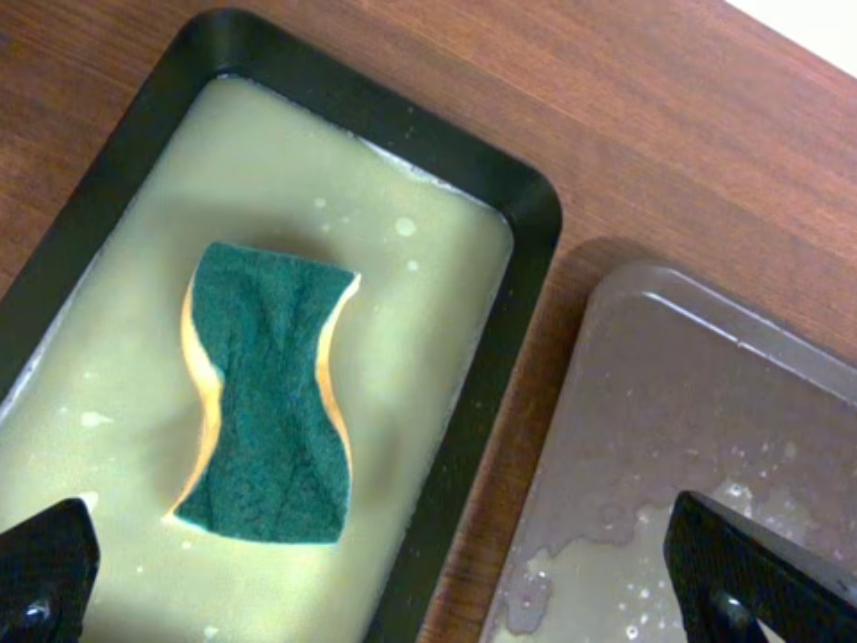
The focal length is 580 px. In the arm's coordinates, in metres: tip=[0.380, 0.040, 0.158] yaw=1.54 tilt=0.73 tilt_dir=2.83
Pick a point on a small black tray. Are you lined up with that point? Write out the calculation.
Small black tray: at (227, 43)
Spot straight below the gripper: (297, 492)
Gap right in the picture ≈ -0.041 m
Gap up in the picture ≈ 0.200 m
Picture right, in the arm's axes = (cos(yaw), sin(yaw)) = (cos(1.54), sin(1.54)) = (0.031, 1.000)
Picture up, in the arm's axes = (-sin(yaw), cos(yaw)) = (-1.000, 0.031)
Move = gap right · picture right + gap up · picture up = -0.041 · (0.031, 1.000) + 0.200 · (-1.000, 0.031) = (-0.201, -0.035) m
Goal = tip + move = (0.380, 0.040) + (-0.201, -0.035) = (0.179, 0.005) m
Length of the move = √((-0.201)² + (-0.035)²) = 0.204 m
Lined up (within 0.02 m)? 0.204 ≥ 0.02, so no
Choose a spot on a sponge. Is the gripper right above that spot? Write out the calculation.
Sponge: at (266, 297)
Spot straight below the gripper: (297, 492)
Gap right in the picture ≈ -0.015 m
Gap up in the picture ≈ 0.075 m
Picture right, in the arm's axes = (cos(yaw), sin(yaw)) = (cos(1.54), sin(1.54)) = (0.031, 1.000)
Picture up, in the arm's axes = (-sin(yaw), cos(yaw)) = (-1.000, 0.031)
Move = gap right · picture right + gap up · picture up = -0.015 · (0.031, 1.000) + 0.075 · (-1.000, 0.031) = (-0.075, -0.013) m
Goal = tip + move = (0.380, 0.040) + (-0.075, -0.013) = (0.305, 0.027) m
Length of the move = √((-0.075)² + (-0.013)²) = 0.076 m
Lined up (within 0.02 m)? 0.076 ≥ 0.02, so no
